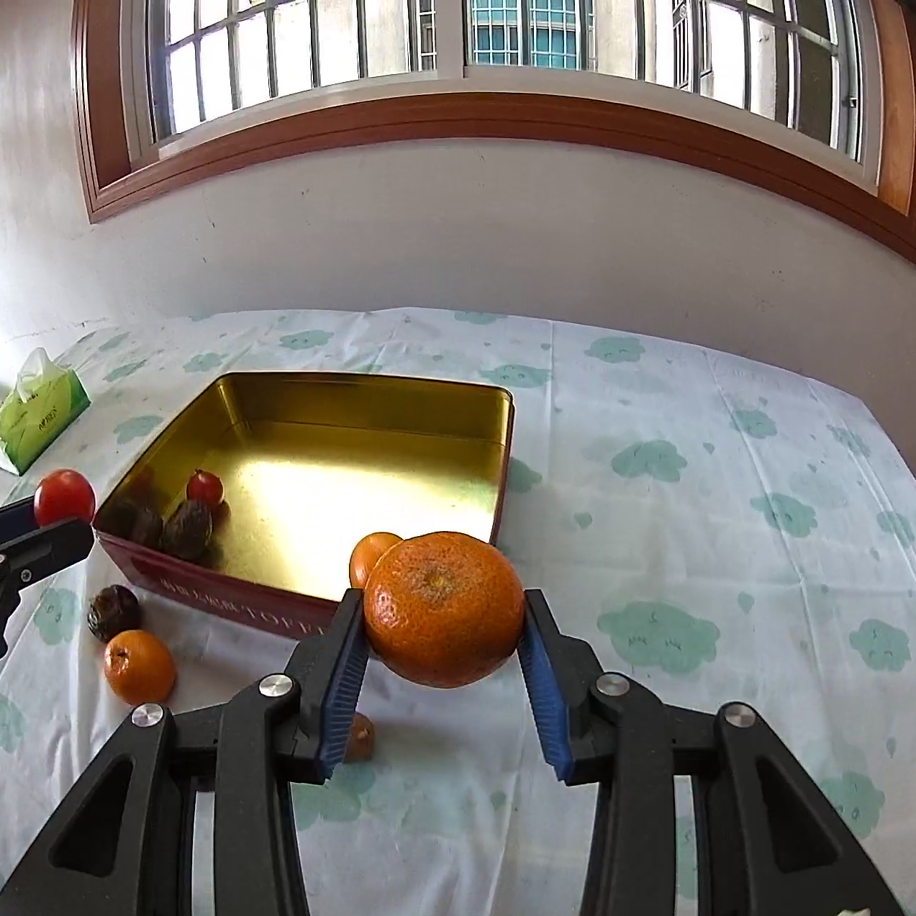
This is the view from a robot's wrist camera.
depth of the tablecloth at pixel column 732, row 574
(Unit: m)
I'd estimate 0.23 meters.

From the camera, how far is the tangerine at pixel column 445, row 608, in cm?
Somewhere near 10 centimeters.

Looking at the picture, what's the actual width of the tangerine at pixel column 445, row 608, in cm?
Something like 4 centimeters.

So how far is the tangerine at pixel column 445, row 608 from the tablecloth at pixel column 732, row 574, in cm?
Somewhere around 23 centimeters.

